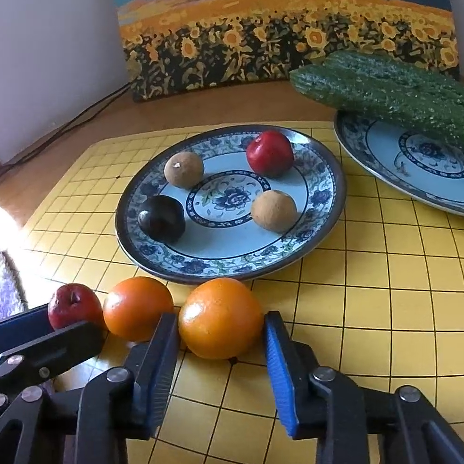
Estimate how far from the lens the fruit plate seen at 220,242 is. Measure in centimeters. It's roughly 16 cm from the lens.
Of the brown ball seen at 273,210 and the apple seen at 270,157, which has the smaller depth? The brown ball is nearer the lens.
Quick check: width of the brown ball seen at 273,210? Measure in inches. It's about 1 in across.
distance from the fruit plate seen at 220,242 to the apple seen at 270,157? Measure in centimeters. It's about 6 cm.
